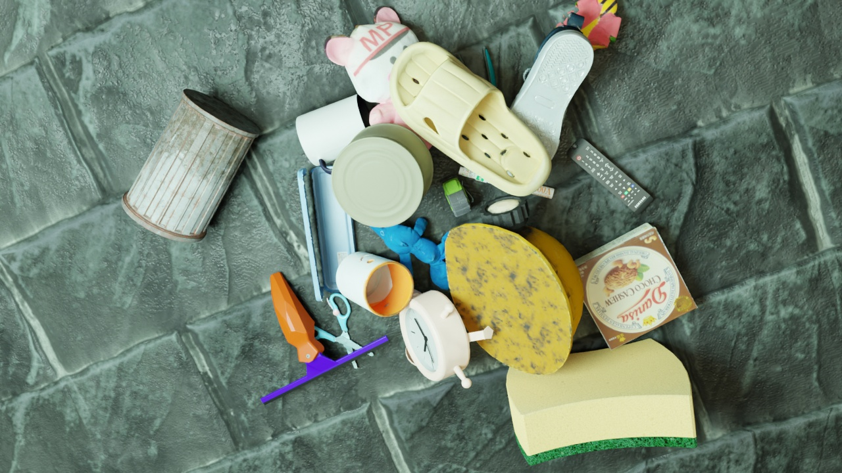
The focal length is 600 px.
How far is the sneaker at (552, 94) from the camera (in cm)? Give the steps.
Edges: (580, 16), (532, 131)
True size across the line of sight ≈ 17.8 cm
Apparent size = √((580 − 532)² + (131 − 16)²) = 125 px
Depth = focal length × true size ÷ apparent size = 600 × 17.8 ÷ 125 = 85.4 cm
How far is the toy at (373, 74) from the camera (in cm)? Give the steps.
Edges: (349, 35), (406, 127)
True size across the line of sight ≈ 15.5 cm
Apparent size = √((406 − 349)² + (127 − 35)²) = 108 px
Depth = focal length × true size ÷ apparent size = 600 × 15.5 ÷ 108 = 86.1 cm
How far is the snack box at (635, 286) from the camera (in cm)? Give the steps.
Edges: (608, 242), (653, 330)
True size across the line of sight ≈ 15.0 cm
Apparent size = √((653 − 608)² + (330 − 242)²) = 99 px
Depth = focal length × true size ÷ apparent size = 600 × 15.0 ÷ 99 = 90.9 cm
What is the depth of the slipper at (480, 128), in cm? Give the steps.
Edges: (393, 64), (546, 179)
True size across the line of sight ≈ 25.3 cm
Apparent size = √((546 − 393)² + (179 − 64)²) = 191 px
Depth = focal length × true size ÷ apparent size = 600 × 25.3 ÷ 191 = 79.5 cm
